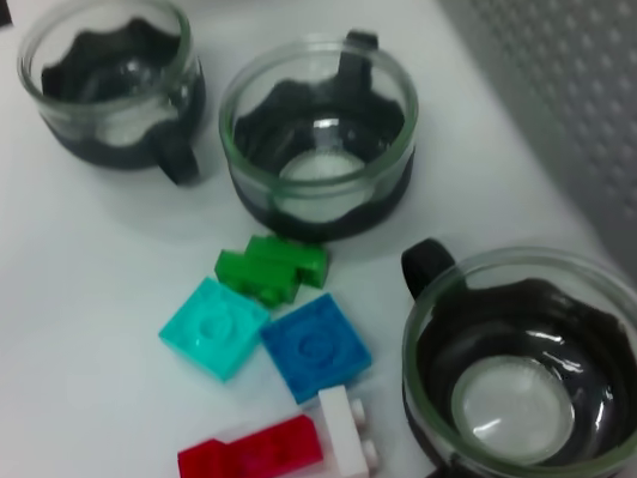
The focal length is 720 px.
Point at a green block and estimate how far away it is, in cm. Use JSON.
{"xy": [308, 258], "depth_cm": 27.5}
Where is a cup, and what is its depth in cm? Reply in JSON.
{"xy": [111, 72], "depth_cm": 34.5}
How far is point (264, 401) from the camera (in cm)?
26.4
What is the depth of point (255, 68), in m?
0.28
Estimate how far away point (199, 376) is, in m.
0.27
